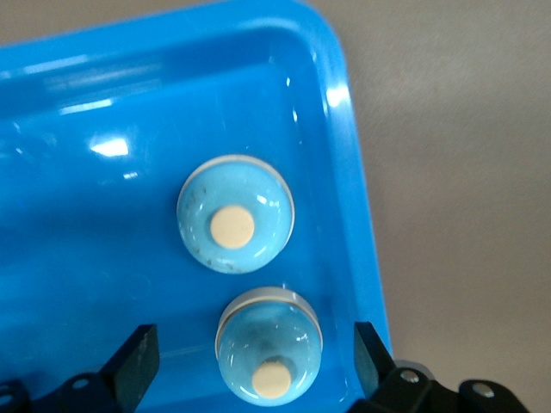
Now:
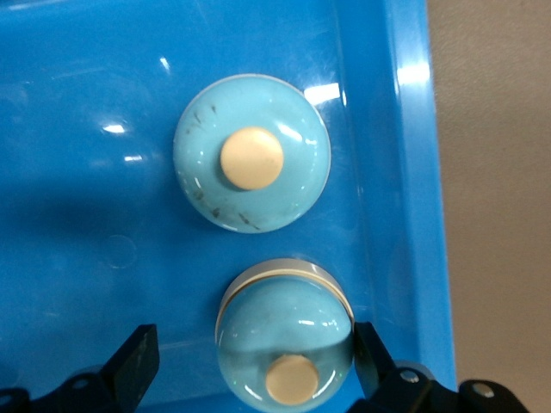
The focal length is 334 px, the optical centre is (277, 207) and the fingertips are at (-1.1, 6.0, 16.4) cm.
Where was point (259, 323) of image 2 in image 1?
[248, 339]
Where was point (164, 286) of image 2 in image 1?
[173, 309]
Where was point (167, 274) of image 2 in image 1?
[175, 300]
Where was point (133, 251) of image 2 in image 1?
[148, 286]
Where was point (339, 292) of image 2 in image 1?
[311, 312]
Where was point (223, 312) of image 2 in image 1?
[221, 330]
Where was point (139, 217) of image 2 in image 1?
[152, 258]
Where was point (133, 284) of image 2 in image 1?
[148, 309]
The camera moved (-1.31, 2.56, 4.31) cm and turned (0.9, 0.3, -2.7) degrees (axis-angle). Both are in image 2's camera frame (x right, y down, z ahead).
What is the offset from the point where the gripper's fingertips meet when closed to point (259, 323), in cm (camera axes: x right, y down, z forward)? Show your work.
Same point in image 1: (248, 339)
Lens distortion: small
Without the rotation = (248, 339) rotated by (-0.9, -0.3, 2.7) degrees = (240, 344)
Disparity in y = 344 - 323 = 21 px
Pixels from centre = 344 - 207 = 137 px
Depth = (focal length * move down - pixels from centre * move ahead) / disparity = (334 * 2.56 - 137 * 4.31) / 21 = (855.04 - 590.47) / 21 = 264.57 / 21 = 12.6 cm
Right of the camera = (x - centre x) * depth / focal length = (259 - 277) * 12.6 / 334 = -0.7 cm
Down from the camera = (y - centre y) * depth / focal length = (323 - 207) * 12.6 / 334 = 4.4 cm
Offset = (right, down, depth) - fingertips = (-0.7, 4.4, 12.6) - (-1.1, 6.0, 16.4) = (0.4, -1.6, -3.8) cm
Between the fingers? no
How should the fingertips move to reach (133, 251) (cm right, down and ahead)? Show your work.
Same point in image 1: (148, 286)
Lens distortion: small
Without the rotation = (148, 286) rotated by (-0.9, -0.3, 2.7) degrees = (142, 285)
Disparity in y = 285 - 251 = 34 px
Pixels from centre = 285 - 207 = 78 px
Depth = (focal length * move down - pixels from centre * move ahead) / disparity = (334 * 2.56 - 78 * 4.31) / 34 = (855.04 - 336.18) / 34 = 518.86 / 34 = 15.3 cm
Right of the camera = (x - centre x) * depth / focal length = (133 - 277) * 15.3 / 334 = -6.6 cm
Down from the camera = (y - centre y) * depth / focal length = (251 - 207) * 15.3 / 334 = 2.0 cm
Offset = (right, down, depth) - fingertips = (-6.6, 2.0, 15.3) - (-1.1, 6.0, 16.4) = (-5.5, -4.0, -1.1) cm
Between the fingers? no
